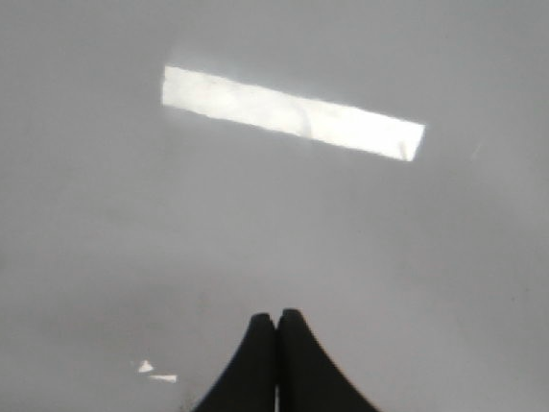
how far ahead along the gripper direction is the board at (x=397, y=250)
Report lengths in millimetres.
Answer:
The board at (x=397, y=250) is 84 mm ahead.
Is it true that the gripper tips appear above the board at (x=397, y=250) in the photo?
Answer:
No.
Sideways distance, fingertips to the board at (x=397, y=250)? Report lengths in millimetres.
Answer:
Maybe 52 mm right.
